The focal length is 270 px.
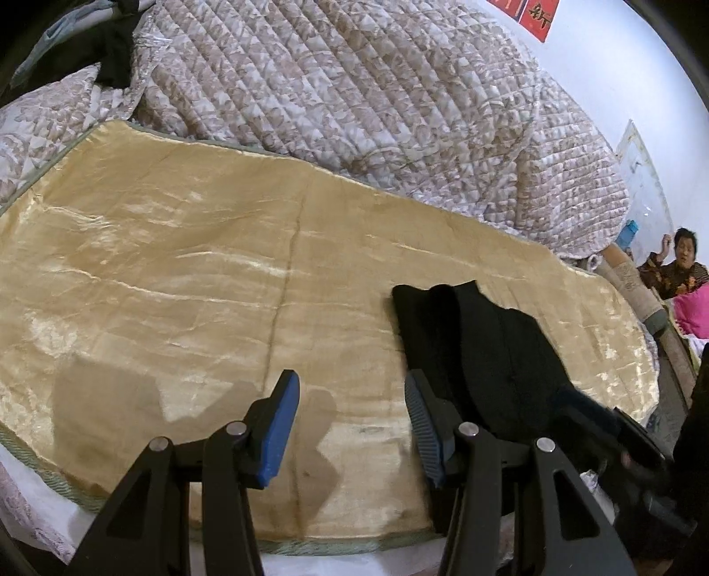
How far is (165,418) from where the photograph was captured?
4.60 inches

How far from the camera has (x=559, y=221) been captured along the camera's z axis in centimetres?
60.2

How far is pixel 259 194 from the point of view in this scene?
308 mm

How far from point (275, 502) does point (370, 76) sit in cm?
57.8

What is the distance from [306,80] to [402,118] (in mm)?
187

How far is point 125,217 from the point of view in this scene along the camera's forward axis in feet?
0.664

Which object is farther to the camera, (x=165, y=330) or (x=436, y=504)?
(x=165, y=330)

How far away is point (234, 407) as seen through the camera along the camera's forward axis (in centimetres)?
13.8

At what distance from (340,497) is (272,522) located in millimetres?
40

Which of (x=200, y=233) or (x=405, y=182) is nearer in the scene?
(x=200, y=233)

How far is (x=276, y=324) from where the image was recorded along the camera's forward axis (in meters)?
0.189

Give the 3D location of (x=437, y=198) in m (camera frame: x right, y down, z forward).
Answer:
(0.188, -0.228, 0.537)

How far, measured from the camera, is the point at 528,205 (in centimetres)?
53.7

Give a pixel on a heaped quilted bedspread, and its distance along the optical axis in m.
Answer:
[377,98], 0.389 m

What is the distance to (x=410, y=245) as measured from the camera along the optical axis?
0.339 metres

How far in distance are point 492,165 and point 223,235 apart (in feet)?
1.786

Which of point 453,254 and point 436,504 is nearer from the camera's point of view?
point 436,504

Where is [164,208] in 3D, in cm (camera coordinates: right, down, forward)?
(-20.7, -10.6, 23.9)

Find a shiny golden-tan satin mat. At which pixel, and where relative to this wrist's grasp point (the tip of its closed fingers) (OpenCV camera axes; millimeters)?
(177, 275), offset (-139, -58, 57)
